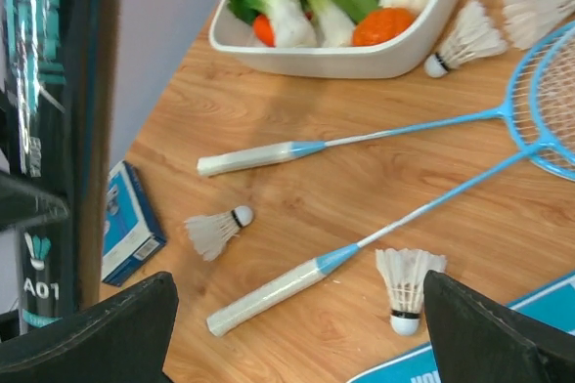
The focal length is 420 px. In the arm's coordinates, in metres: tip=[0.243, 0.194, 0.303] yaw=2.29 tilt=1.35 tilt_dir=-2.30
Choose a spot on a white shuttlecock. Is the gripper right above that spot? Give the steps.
White shuttlecock: at (404, 266)
Spot straight below the gripper: (449, 371)
Offset right in the picture ≈ -0.018 m
Offset up in the picture ≈ 0.089 m
Picture right, in the arm's axes = (cos(yaw), sin(yaw)) = (cos(2.29), sin(2.29)) = (-0.659, 0.752)
Picture up, in the arm's axes = (-sin(yaw), cos(yaw)) = (-0.752, -0.659)
Move = offset right × picture right + offset up × picture up = -0.018 × (-0.659, 0.752) + 0.089 × (-0.752, -0.659) = (-0.055, -0.072) m
New position = tip + move = (0.243, 0.194) + (-0.055, -0.072) = (0.188, 0.122) m
Distance to move = √((-0.055)² + (-0.072)²) = 0.091 m
Lined up (within 0.02 m)? 0.091 ≥ 0.02, so no
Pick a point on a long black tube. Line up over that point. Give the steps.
Long black tube: at (59, 31)
Spot straight below the gripper: (449, 371)
Offset right in the picture ≈ -0.129 m
Offset up in the picture ≈ 0.159 m
Picture right, in the arm's axes = (cos(yaw), sin(yaw)) = (cos(2.29), sin(2.29)) = (-0.659, 0.752)
Picture up, in the arm's axes = (-sin(yaw), cos(yaw)) = (-0.752, -0.659)
Move = offset right × picture right + offset up × picture up = -0.129 × (-0.659, 0.752) + 0.159 × (-0.752, -0.659) = (-0.035, -0.202) m
New position = tip + move = (0.243, 0.194) + (-0.035, -0.202) = (0.208, -0.008) m
Distance to move = √((-0.035)² + (-0.202)²) = 0.205 m
Already lined up (within 0.02 m)? 0.205 ≥ 0.02, so no
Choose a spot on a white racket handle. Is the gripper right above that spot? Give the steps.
White racket handle: at (303, 276)
Spot straight below the gripper: (449, 371)
Offset right in the picture ≈ -0.135 m
Offset up in the picture ≈ 0.107 m
Picture right, in the arm's axes = (cos(yaw), sin(yaw)) = (cos(2.29), sin(2.29)) = (-0.659, 0.752)
Picture up, in the arm's axes = (-sin(yaw), cos(yaw)) = (-0.752, -0.659)
Move = offset right × picture right + offset up × picture up = -0.135 × (-0.659, 0.752) + 0.107 × (-0.752, -0.659) = (0.009, -0.172) m
New position = tip + move = (0.243, 0.194) + (0.009, -0.172) = (0.252, 0.022) m
Distance to move = √(0.009² + (-0.172)²) = 0.172 m
Lined up (within 0.02 m)? 0.172 ≥ 0.02, so no
